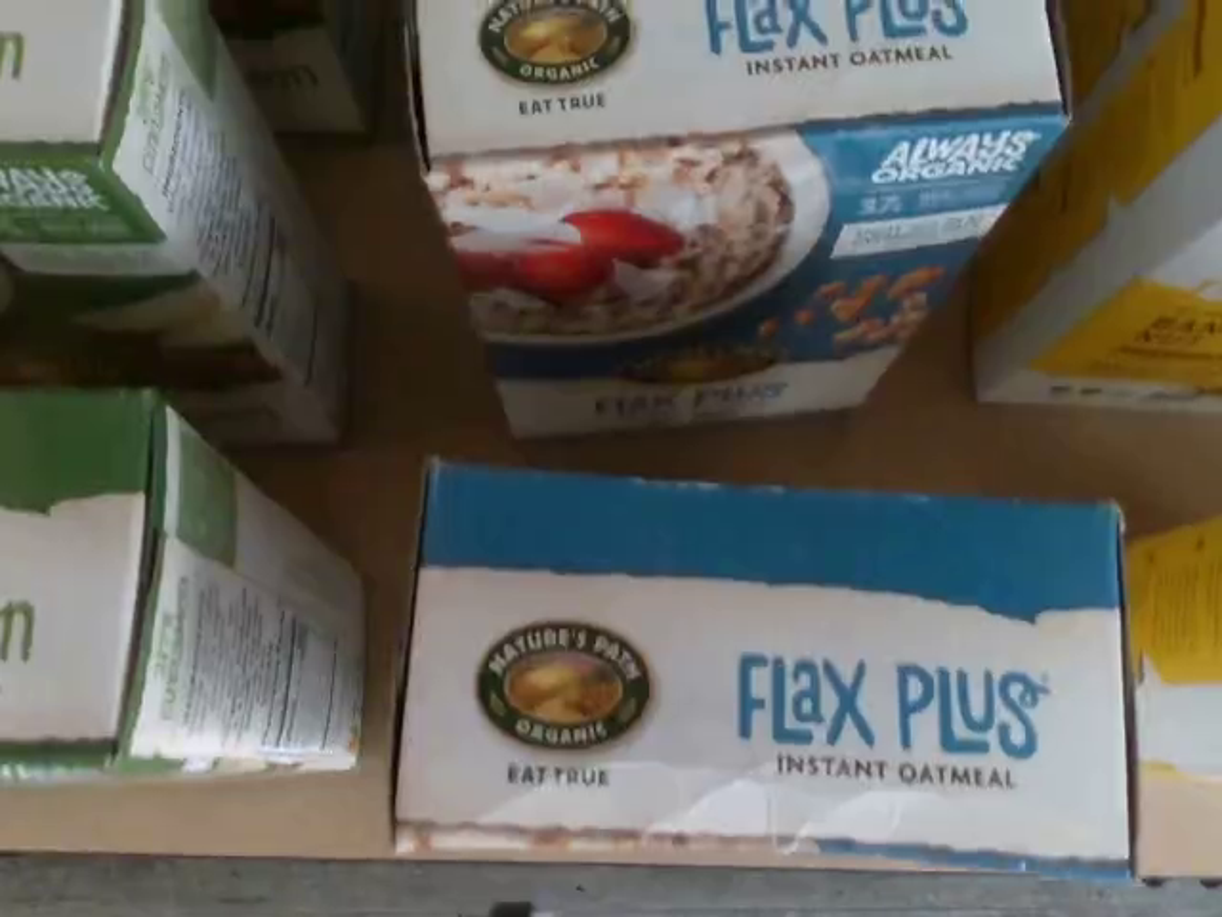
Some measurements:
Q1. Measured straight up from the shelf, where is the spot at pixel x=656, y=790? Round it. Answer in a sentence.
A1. It's 20cm up.

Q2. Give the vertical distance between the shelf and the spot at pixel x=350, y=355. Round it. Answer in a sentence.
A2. Its height is 0cm.

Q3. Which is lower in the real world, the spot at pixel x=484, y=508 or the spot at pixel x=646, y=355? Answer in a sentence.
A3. The spot at pixel x=646, y=355 is lower.

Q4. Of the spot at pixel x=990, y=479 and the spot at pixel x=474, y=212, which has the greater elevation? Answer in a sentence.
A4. The spot at pixel x=474, y=212 is higher.

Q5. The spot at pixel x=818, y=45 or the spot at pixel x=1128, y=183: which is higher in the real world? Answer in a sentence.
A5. The spot at pixel x=818, y=45 is higher.

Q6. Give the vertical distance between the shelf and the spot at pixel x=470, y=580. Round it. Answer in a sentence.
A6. It's 20cm up.

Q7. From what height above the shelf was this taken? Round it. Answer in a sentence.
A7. It's 40cm up.

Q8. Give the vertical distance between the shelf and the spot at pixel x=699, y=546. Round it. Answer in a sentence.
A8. It's 20cm up.

